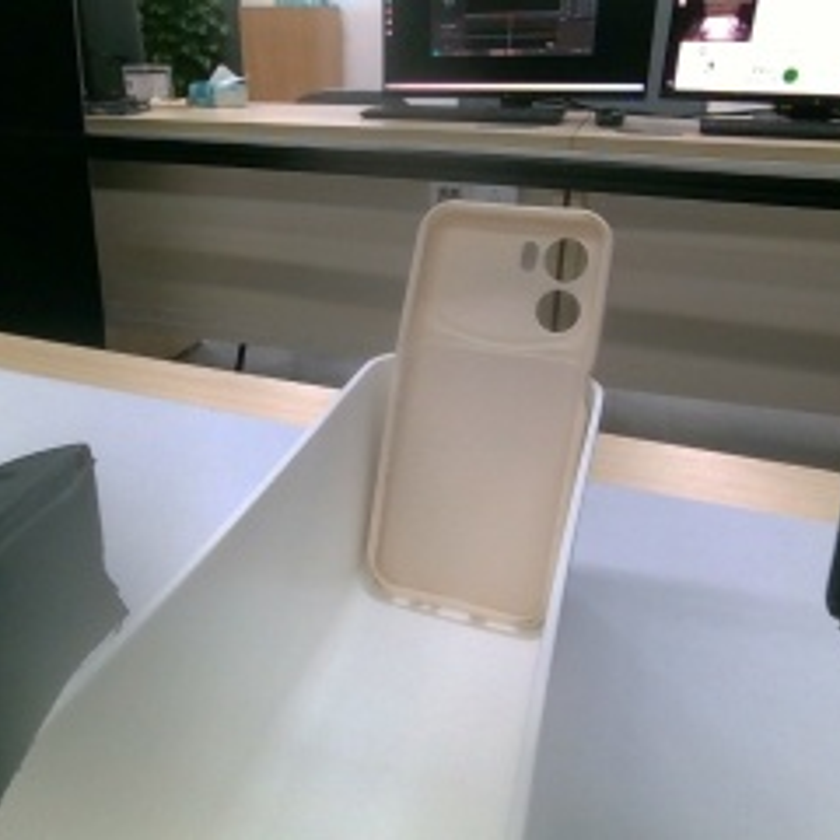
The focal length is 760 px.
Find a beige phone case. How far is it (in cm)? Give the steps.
Position in the image: (488, 428)
Edges: (460, 610), (521, 209)
Size in pixels = sqrt((521 - 460)^2 + (610 - 209)^2) = 406 px
Actual size: about 16.9 cm
Depth = focal length * actual size / size in pixels = 760 * 16.9 / 406 = 31.6 cm
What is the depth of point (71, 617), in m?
0.083
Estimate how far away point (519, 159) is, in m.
1.080
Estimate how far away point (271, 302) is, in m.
1.708
